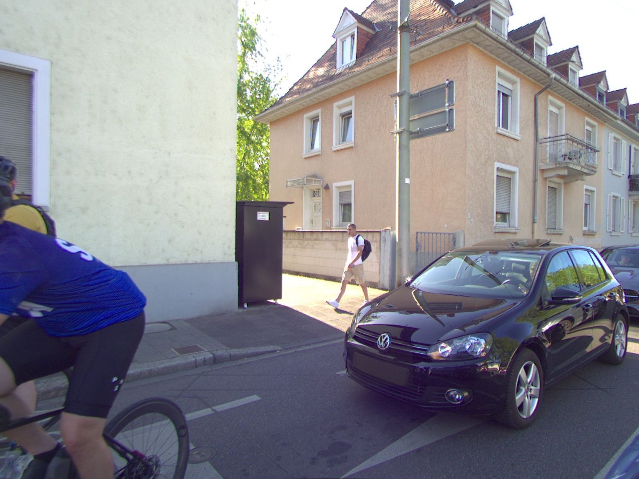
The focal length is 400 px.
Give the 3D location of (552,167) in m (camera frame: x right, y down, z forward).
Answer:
(9.12, -2.72, 15.17)

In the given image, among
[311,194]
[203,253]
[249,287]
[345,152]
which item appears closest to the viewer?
[203,253]

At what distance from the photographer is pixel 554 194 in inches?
645

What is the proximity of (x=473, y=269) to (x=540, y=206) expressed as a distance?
466 inches

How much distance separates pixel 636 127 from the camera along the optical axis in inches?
835

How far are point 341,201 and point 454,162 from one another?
5.65 meters

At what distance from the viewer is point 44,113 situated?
5505mm

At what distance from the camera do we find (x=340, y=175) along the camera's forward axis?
54.3 feet

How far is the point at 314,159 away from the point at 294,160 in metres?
1.64

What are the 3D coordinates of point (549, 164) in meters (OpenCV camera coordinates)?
(8.86, -2.78, 14.93)

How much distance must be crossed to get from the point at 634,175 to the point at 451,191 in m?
18.0

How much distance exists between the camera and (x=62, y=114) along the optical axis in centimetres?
565

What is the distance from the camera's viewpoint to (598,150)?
62.5ft

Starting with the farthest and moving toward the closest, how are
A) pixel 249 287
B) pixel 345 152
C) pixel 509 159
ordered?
1. pixel 345 152
2. pixel 509 159
3. pixel 249 287

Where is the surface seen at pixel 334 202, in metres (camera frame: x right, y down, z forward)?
(0.65, -1.52, 16.88)

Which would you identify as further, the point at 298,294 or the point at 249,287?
the point at 298,294

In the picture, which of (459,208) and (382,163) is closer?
(459,208)

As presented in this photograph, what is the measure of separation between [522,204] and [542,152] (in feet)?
8.50

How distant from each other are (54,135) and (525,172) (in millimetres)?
14135

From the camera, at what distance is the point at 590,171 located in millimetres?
16140

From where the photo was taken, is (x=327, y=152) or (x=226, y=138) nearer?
(x=226, y=138)

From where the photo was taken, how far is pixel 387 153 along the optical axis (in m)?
14.4

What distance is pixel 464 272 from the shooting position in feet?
17.3
